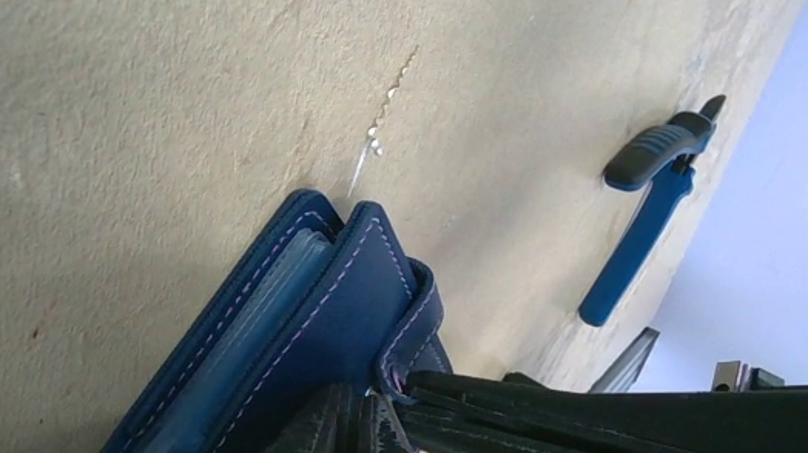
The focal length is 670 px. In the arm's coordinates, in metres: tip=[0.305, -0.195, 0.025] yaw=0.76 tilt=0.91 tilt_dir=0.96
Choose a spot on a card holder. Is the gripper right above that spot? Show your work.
Card holder: at (324, 312)
Going straight down, the gripper lands at: (287, 362)
Offset right in the picture ~ -0.003 m
Offset up in the picture ~ 0.025 m
Picture right, in the arm's axes = (cos(yaw), sin(yaw)) = (cos(0.76), sin(0.76)) = (0.725, 0.689)
Picture up, in the arm's axes = (-sin(yaw), cos(yaw)) = (-0.689, 0.725)
Move = offset right * picture right + offset up * picture up = -0.003 * (0.725, 0.689) + 0.025 * (-0.689, 0.725) = (-0.019, 0.016) m
Goal = tip + move = (0.305, -0.195) + (-0.019, 0.016) = (0.286, -0.179) m
Distance to move = sqrt((-0.019)**2 + 0.016**2) = 0.025 m
Lined up (within 0.02 m)? 0.025 >= 0.02, so no
